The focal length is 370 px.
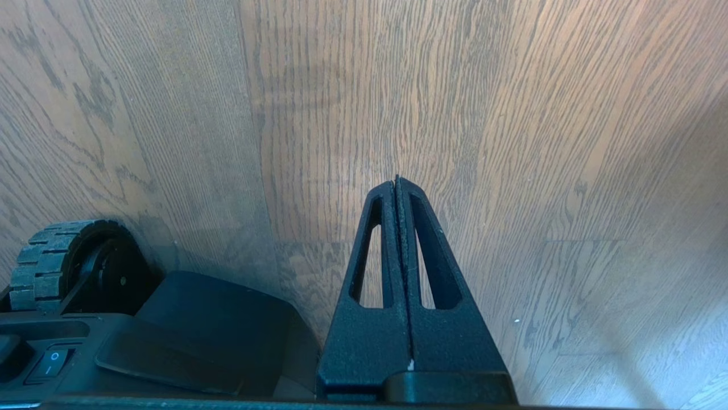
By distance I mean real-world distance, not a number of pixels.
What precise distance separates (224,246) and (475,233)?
0.34m

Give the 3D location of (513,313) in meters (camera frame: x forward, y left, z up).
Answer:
(0.614, -0.258, -0.184)

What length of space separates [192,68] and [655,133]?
0.52 metres

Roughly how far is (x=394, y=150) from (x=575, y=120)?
0.682ft

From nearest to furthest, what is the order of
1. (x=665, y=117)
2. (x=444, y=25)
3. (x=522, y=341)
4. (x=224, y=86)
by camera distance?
(x=444, y=25) → (x=224, y=86) → (x=665, y=117) → (x=522, y=341)

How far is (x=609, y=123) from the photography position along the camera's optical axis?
0.41 m

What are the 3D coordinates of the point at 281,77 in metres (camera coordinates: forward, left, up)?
(0.369, 0.081, 0.129)

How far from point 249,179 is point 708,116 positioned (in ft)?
1.76

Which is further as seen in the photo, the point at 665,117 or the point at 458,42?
the point at 665,117

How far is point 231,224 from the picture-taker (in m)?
0.48

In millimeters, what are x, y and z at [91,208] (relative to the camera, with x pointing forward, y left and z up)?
(456, 340, -5)

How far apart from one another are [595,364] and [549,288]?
29.3 cm

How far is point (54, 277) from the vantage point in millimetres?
364

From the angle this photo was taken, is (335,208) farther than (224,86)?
Yes

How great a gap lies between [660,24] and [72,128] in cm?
61.4

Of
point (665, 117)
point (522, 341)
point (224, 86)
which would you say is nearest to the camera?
point (224, 86)

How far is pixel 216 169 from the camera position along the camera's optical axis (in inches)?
16.90

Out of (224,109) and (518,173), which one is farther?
(518,173)

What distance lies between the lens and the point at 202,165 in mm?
425

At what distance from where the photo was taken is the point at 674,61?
372mm

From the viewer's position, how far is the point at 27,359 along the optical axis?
0.30 m

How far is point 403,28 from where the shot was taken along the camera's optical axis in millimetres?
346

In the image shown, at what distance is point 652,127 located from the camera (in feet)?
1.36
